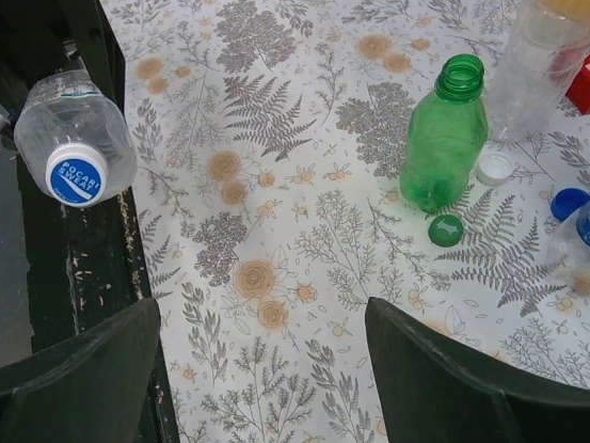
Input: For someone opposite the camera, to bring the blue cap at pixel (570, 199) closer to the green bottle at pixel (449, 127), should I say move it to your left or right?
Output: right
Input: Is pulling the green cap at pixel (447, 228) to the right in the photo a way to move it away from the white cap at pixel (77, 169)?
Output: yes
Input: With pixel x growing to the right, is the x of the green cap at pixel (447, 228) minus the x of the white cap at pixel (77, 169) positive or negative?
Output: positive
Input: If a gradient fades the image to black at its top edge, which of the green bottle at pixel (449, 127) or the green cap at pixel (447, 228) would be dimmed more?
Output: the green bottle
